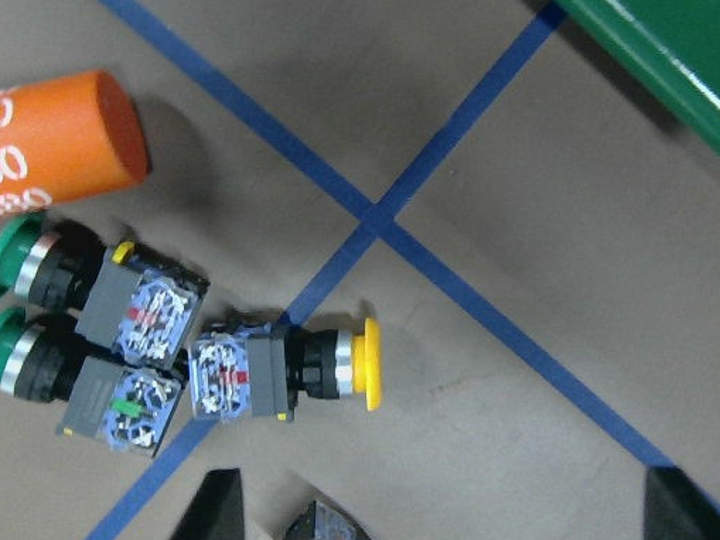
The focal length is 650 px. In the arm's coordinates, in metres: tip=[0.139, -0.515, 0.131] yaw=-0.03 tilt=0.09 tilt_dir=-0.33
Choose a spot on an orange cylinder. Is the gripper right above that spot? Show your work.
Orange cylinder: at (26, 147)
Where the gripper would land: (397, 329)
Gap right in the picture ≈ -0.133 m
Gap up in the picture ≈ 0.082 m
Picture right, in the arm's axes = (cos(yaw), sin(yaw)) = (cos(-0.03), sin(-0.03)) = (1.000, -0.030)
Picture up, in the arm's axes = (-sin(yaw), cos(yaw)) = (0.030, 1.000)
Move = gap right · picture right + gap up · picture up = -0.133 · (1.000, -0.030) + 0.082 · (0.030, 1.000) = (-0.131, 0.086) m
New position = tip + move = (0.139, -0.515) + (-0.131, 0.086) = (0.008, -0.429) m
Distance to move = √((-0.131)² + 0.086²) = 0.157 m
Lined up (within 0.02 m)? 0.157 ≥ 0.02, so no
